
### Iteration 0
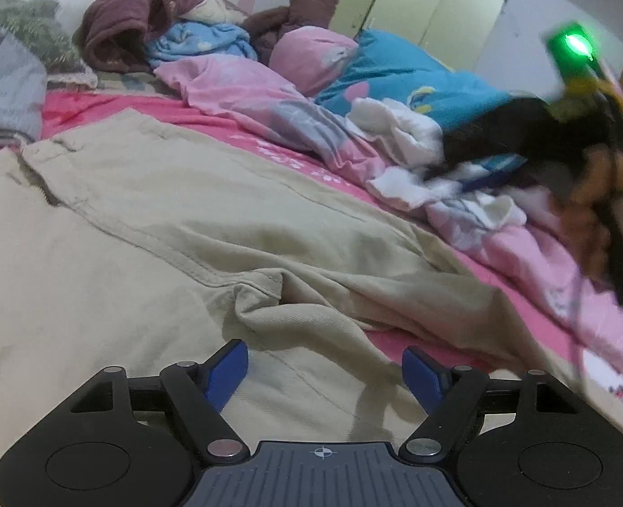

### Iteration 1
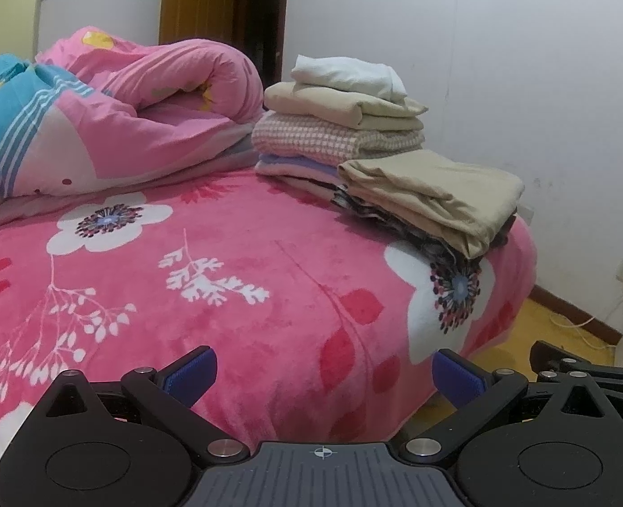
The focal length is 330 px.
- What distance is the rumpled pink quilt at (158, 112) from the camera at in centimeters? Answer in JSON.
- {"value_cm": 65.2}
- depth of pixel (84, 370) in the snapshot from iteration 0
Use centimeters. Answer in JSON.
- {"value_cm": 10.0}
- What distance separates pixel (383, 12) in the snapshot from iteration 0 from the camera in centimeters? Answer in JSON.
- {"value_cm": 153.3}
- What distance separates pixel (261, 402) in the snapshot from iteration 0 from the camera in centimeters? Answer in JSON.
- {"value_cm": 12.3}
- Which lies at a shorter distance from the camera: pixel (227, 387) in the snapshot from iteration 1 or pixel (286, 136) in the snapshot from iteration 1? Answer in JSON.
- {"value": "pixel (227, 387) in the snapshot from iteration 1"}
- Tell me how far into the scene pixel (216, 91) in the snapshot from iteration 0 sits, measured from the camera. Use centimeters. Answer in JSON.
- {"value_cm": 57.6}
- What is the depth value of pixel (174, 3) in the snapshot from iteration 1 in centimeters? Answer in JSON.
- {"value_cm": 177.0}
